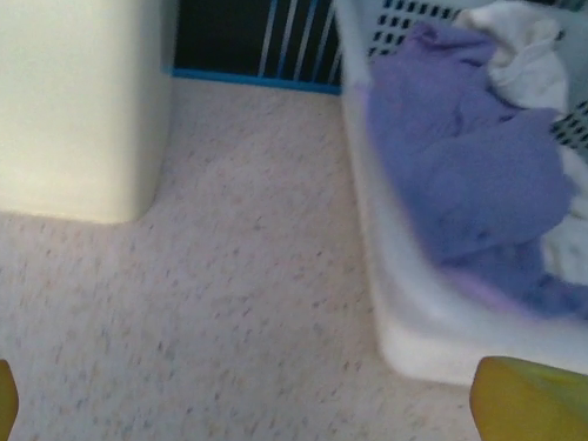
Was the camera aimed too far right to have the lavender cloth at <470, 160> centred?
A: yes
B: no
B

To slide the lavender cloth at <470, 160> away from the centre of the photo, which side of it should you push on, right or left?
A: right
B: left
B

